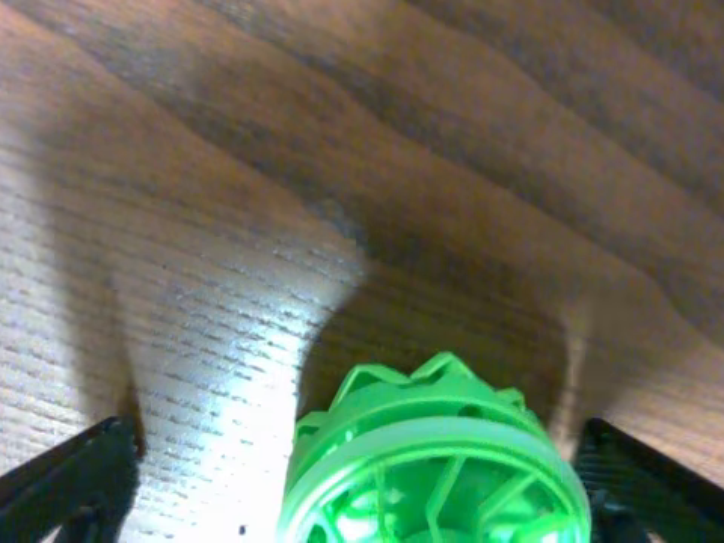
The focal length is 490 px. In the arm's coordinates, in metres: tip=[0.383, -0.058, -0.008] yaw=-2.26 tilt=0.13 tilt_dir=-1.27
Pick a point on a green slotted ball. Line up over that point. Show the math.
Green slotted ball: at (435, 462)
Where the gripper would land: (342, 445)
Error right in the picture ≈ 0.013 m
Error up in the picture ≈ 0.013 m (measured in the arm's xy plane; from this camera angle, the point appears below the landing spot)
Picture right, in the arm's axes = (cos(yaw), sin(yaw)) = (cos(-2.26), sin(-2.26)) = (-0.636, -0.772)
Picture up, in the arm's axes = (-sin(yaw), cos(yaw)) = (0.772, -0.636)
Move = error right × picture right + error up × picture up = 0.013 × (-0.636, -0.772) + 0.013 × (0.772, -0.636) = (0.002, -0.018) m
Target = tip + move = (0.383, -0.058) + (0.002, -0.018) = (0.385, -0.076) m
Distance to move = √(0.002² + (-0.018)²) = 0.018 m
Already lined up (within 0.02 m)? 0.018 < 0.02, so yes
